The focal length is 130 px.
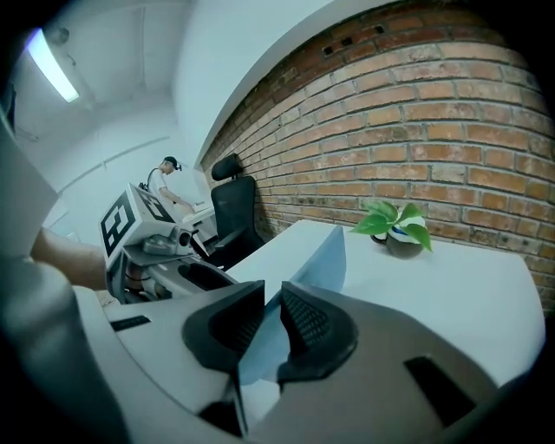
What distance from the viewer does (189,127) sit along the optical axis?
128.9 cm

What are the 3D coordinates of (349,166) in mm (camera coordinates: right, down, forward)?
(271, -190, 431)

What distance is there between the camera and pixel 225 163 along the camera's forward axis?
100.5 centimetres

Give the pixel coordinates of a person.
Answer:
(159, 181)

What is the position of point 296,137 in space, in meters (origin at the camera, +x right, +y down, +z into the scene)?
(0.093, -0.369, 0.540)

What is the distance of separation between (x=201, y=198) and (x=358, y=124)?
245.4 centimetres

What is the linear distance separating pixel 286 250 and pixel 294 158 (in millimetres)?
444

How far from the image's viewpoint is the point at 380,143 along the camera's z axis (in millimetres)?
316

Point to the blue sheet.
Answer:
(318, 258)

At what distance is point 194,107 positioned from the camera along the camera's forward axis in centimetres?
93.9

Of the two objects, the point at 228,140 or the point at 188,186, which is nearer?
the point at 228,140

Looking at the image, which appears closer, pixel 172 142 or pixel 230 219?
pixel 230 219

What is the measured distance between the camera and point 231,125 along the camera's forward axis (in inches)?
34.25

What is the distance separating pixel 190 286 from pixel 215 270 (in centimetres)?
5.5

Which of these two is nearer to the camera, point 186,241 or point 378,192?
point 186,241

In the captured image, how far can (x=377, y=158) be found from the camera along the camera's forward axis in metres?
0.34

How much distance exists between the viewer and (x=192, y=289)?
0.316 feet

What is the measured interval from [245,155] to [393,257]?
3.274 feet

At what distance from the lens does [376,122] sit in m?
0.29
